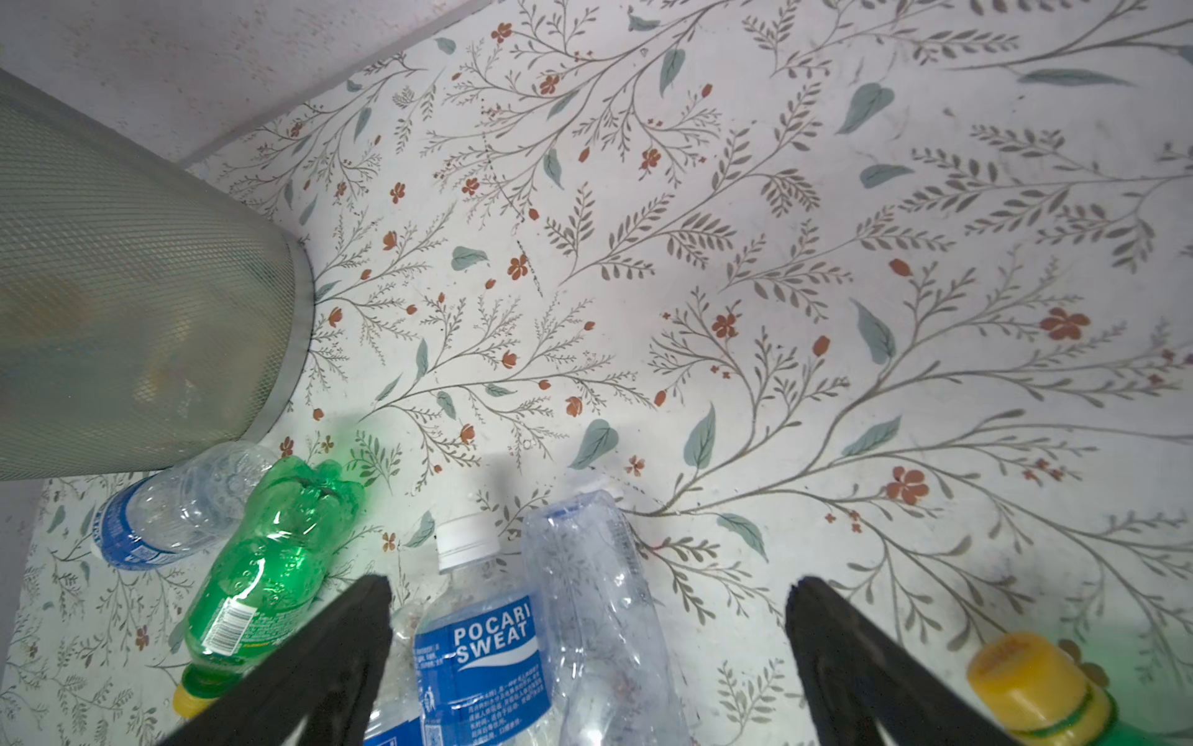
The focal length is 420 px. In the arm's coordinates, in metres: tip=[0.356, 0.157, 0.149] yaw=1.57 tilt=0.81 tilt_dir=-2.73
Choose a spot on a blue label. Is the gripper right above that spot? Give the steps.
Blue label: pixel (482, 685)
Where the gripper would land: (694, 537)
Gap right in the image ≈ -0.083 m
Gap up in the image ≈ -0.054 m
Image right, in the arm's axes = (cos(yaw), sin(yaw)) = (cos(1.57), sin(1.57)) = (0.001, 1.000)
Image up, in the arm's axes = (-sin(yaw), cos(yaw)) = (-1.000, 0.001)
Move = gap right × image right + gap up × image up = -0.083 × (0.001, 1.000) + (-0.054) × (-1.000, 0.001) = (0.054, -0.083) m
New position = tip + move = (0.356, 0.157) + (0.054, -0.083) = (0.410, 0.074) m
Distance to move = √(0.054² + (-0.083)²) = 0.099 m
Lined up (within 0.02 m)? 0.099 ≥ 0.02, so no
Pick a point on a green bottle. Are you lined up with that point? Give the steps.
Green bottle: pixel (267, 573)
Where the gripper would land: (694, 537)
Gap right in the image ≈ -0.254 m
Gap up in the image ≈ -0.028 m
Image right, in the arm's axes = (cos(yaw), sin(yaw)) = (cos(1.57), sin(1.57)) = (0.001, 1.000)
Image up, in the arm's axes = (-sin(yaw), cos(yaw)) = (-1.000, 0.001)
Move = gap right × image right + gap up × image up = -0.254 × (0.001, 1.000) + (-0.028) × (-1.000, 0.001) = (0.028, -0.254) m
New position = tip + move = (0.356, 0.157) + (0.028, -0.254) = (0.384, -0.097) m
Distance to move = √(0.028² + (-0.254)²) = 0.256 m
Lined up (within 0.02 m)? 0.256 ≥ 0.02, so no
